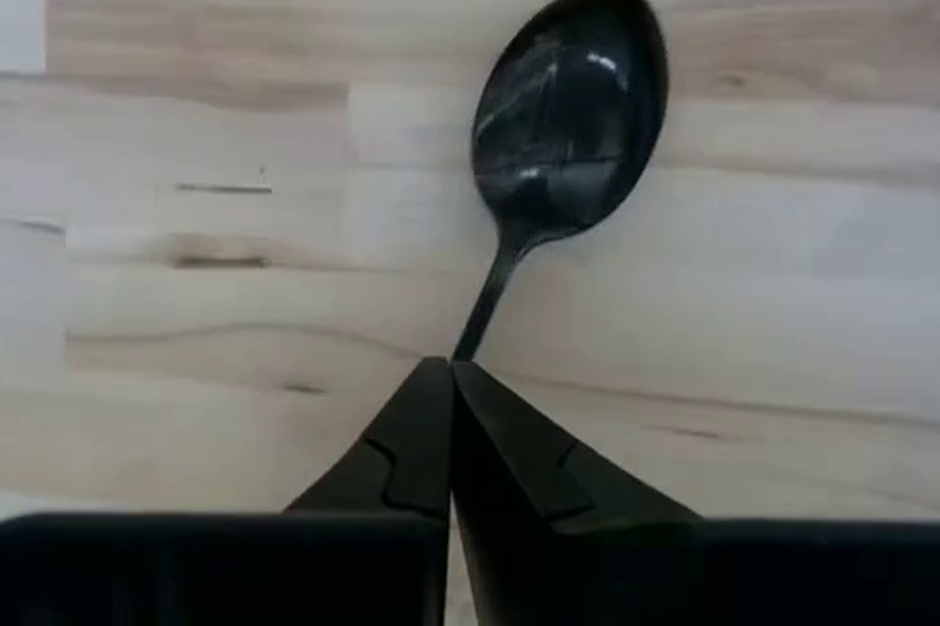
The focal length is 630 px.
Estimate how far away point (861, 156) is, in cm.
15.4
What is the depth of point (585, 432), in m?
0.172
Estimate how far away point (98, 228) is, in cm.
18.6
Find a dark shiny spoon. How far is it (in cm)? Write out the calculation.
Location: (575, 92)
Edges: (472, 138), (615, 209)
Size in pixels = √((615 - 472)² + (209 - 138)²) = 160 px
True size ≈ 3.9 cm
Distance = focal length · true size / size in pixels = 630 · 3.9 / 160 = 15.4 cm
